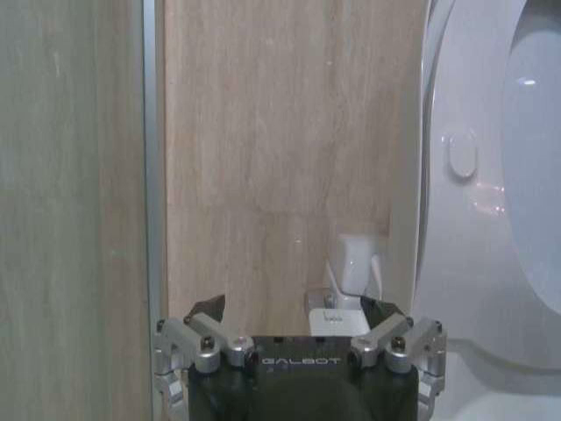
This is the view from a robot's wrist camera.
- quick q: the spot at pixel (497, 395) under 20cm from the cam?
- No.
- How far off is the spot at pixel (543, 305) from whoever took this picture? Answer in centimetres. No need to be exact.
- 31cm.
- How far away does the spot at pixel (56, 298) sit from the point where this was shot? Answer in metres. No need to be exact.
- 0.62m.
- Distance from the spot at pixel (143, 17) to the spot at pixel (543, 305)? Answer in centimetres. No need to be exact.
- 72cm.
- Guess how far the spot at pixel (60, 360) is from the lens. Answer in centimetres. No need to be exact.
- 63cm.
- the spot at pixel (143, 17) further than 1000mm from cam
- No.
